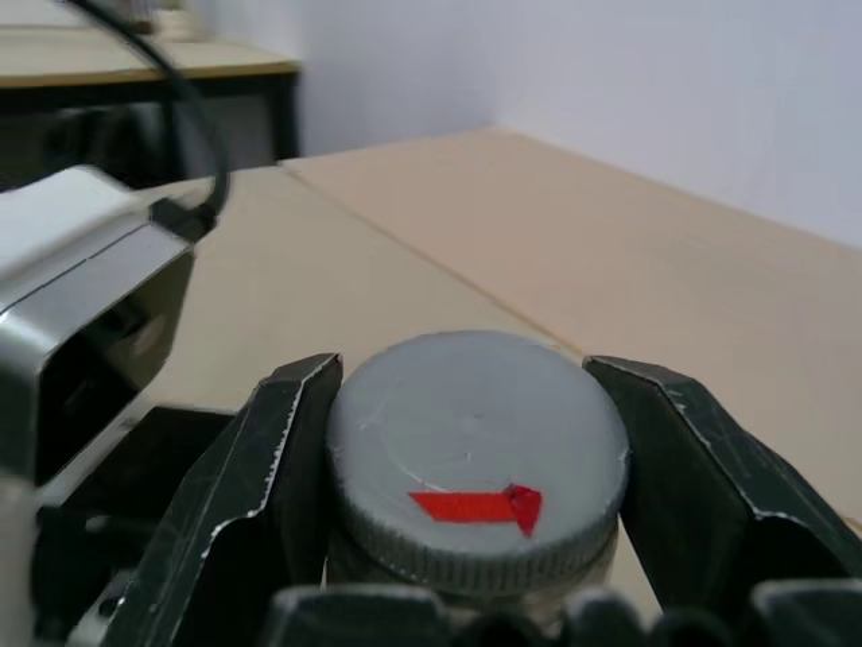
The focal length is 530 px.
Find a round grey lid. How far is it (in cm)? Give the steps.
Position in the image: (472, 444)
Edges: (326, 439), (625, 489)
Size in pixels = √((625 - 326)² + (489 - 439)²) = 303 px
Actual size ≈ 4.3 cm
Depth = focal length × actual size / size in pixels = 530 × 4.3 / 303 = 7.5 cm
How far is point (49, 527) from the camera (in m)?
0.117
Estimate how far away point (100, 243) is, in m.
0.107
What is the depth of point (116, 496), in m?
0.121
